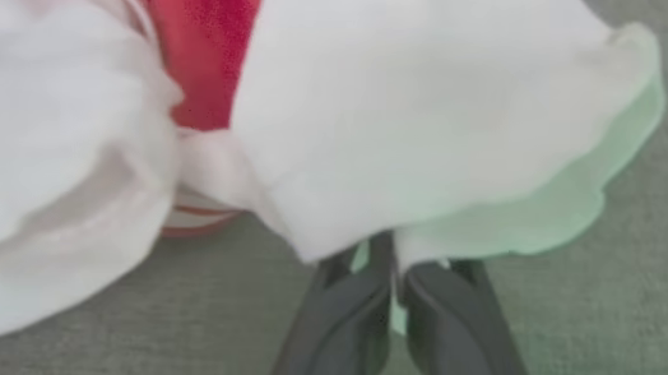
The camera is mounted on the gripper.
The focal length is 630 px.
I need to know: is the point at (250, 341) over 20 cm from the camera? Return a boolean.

false

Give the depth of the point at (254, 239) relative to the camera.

It's about 16.0 cm away.

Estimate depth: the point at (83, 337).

About 15.6 cm.

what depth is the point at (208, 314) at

It's 15.6 cm away.

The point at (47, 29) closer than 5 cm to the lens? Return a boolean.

false

